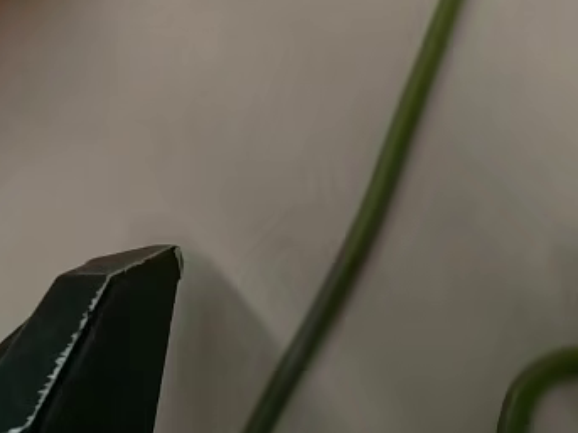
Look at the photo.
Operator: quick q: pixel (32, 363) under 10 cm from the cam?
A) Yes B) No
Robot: A)
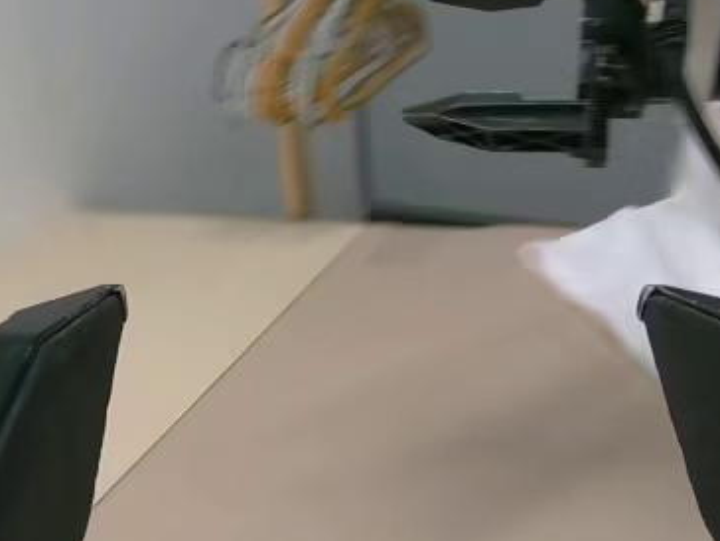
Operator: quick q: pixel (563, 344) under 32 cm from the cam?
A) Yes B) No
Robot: B)
